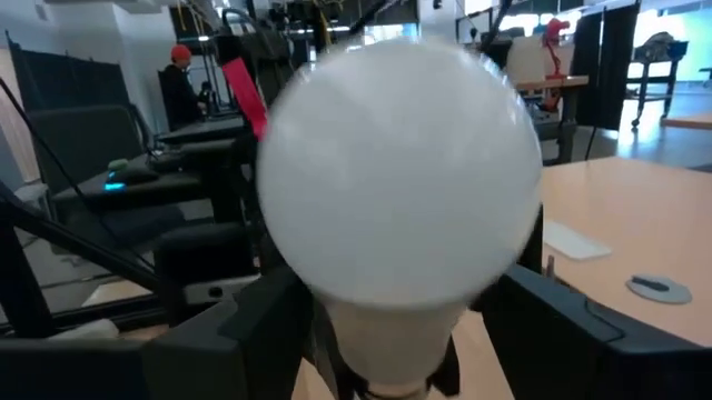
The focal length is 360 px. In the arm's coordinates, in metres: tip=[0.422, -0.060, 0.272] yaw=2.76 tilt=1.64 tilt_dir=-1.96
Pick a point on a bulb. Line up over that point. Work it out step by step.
Bulb: pixel (398, 167)
Where the gripper would land: below the picture
Offset right in the picture ~ 0.000 m
Offset up in the picture ~ -0.038 m, ignoring height (the point only appears above the landing spot because of the viewpoint)
Picture right, in the arm's axes = (cos(yaw), sin(yaw)) = (cos(2.76), sin(2.76)) = (-0.928, 0.372)
Picture up, in the arm's axes = (-sin(yaw), cos(yaw)) = (-0.372, -0.928)
Move = offset right * picture right + offset up * picture up = 0.000 * (-0.928, 0.372) + (-0.038) * (-0.372, -0.928) = (0.014, 0.035) m
Target = tip + move = (0.422, -0.060) + (0.014, 0.035) = (0.436, -0.025) m
Distance to move = sqrt(0.014**2 + 0.035**2) = 0.038 m
Lined up before moving (within 0.02 m)? 0.038 >= 0.02, so no
